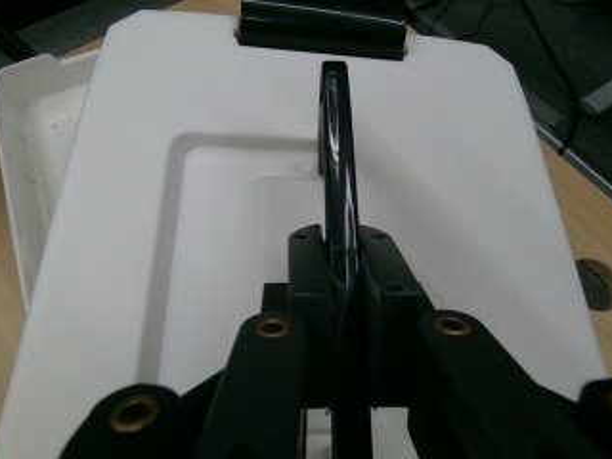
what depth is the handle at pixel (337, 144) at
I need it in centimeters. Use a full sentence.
The range from the camera to the handle at pixel (337, 144) is 9.6 cm.
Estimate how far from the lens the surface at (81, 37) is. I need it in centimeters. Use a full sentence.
The camera's distance to the surface at (81, 37) comes out to 137.2 cm.
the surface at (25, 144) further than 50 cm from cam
Nope
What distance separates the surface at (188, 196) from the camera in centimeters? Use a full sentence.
The surface at (188, 196) lies at roughly 15.1 cm from the camera.
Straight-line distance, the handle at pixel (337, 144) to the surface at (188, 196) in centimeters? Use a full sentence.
From the handle at pixel (337, 144) to the surface at (188, 196) it is 7.5 cm.
